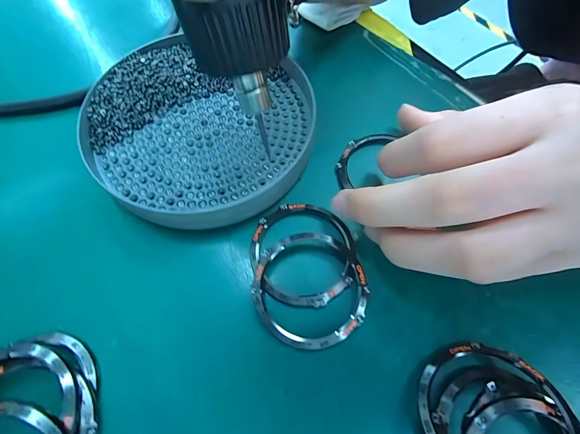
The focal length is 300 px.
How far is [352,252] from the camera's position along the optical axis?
133 mm

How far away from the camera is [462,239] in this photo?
9.6 cm

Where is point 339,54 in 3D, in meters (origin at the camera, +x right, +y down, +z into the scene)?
(0.034, -0.110, 0.203)

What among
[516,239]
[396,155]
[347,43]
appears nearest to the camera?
[516,239]

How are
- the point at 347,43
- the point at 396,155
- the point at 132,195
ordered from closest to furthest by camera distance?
the point at 396,155
the point at 132,195
the point at 347,43

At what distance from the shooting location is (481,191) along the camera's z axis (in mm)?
90

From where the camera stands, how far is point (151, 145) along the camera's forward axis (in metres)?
0.15

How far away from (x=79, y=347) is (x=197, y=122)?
0.12 meters

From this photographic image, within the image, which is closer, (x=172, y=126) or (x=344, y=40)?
(x=172, y=126)

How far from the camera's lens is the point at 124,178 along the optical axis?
145 mm

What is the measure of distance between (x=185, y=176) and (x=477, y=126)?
122 millimetres

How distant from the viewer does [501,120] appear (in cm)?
9.8

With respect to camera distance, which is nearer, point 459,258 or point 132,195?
point 459,258

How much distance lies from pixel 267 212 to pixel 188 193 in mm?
38

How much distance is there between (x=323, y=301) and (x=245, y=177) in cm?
6.8

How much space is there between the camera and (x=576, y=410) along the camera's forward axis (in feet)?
0.49

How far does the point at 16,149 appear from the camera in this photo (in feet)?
0.60

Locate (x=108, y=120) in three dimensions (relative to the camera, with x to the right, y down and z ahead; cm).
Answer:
(-9.2, -4.9, 15.3)

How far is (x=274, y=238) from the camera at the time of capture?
0.455 feet

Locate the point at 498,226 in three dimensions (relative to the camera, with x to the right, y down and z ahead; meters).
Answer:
(0.066, 0.003, 0.094)

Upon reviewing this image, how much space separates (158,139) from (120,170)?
2.4 cm

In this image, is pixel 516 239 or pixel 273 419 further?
pixel 273 419

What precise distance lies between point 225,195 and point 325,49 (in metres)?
0.13
